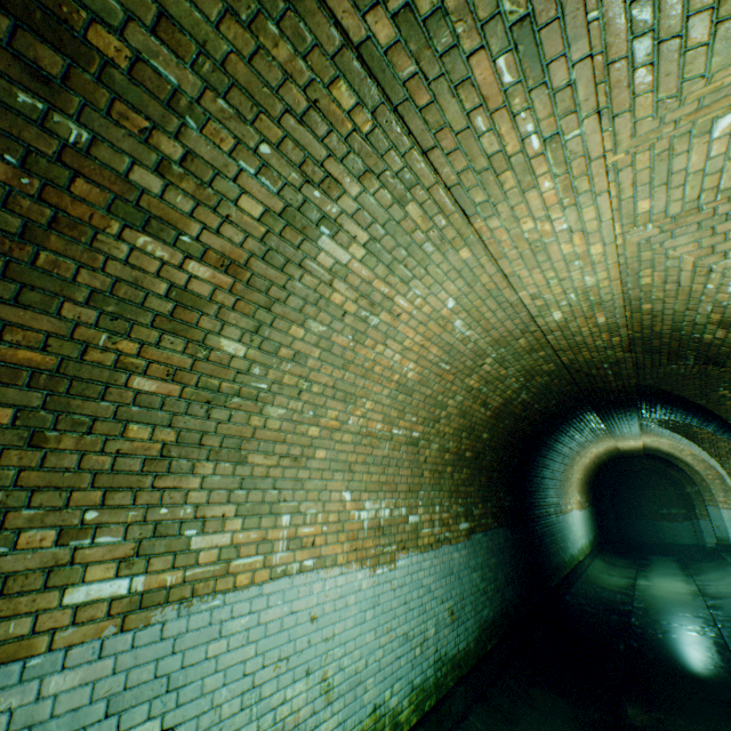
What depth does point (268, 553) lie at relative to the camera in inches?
111

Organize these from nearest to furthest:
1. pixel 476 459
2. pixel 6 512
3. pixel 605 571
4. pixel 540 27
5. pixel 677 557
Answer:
pixel 540 27
pixel 6 512
pixel 476 459
pixel 605 571
pixel 677 557

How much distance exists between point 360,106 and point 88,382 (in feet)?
6.58

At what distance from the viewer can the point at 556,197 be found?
2.34m

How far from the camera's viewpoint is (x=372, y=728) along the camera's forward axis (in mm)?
3348

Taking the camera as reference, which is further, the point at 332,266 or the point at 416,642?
the point at 416,642

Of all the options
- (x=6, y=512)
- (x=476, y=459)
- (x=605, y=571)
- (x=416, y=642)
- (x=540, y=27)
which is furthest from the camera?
(x=605, y=571)

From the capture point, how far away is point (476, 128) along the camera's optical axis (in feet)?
6.22

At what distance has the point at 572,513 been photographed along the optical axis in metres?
13.8

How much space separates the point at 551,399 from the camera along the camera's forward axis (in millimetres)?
7102

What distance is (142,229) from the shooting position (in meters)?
1.85

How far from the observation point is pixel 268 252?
7.52ft

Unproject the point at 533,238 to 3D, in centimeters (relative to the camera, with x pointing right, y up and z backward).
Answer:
(125, 94, -271)

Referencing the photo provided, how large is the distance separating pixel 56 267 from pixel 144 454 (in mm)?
1093

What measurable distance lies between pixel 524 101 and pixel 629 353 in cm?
443

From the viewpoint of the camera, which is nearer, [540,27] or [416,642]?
[540,27]

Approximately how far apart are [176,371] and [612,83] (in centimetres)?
280

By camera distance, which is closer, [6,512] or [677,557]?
[6,512]

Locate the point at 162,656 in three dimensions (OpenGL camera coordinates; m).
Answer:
(-1.18, -1.69, -2.12)

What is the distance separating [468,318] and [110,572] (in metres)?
3.47

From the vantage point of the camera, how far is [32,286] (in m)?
1.67

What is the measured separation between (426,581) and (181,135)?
5026 mm

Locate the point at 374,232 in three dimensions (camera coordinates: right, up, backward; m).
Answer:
(0.06, 0.92, -2.54)
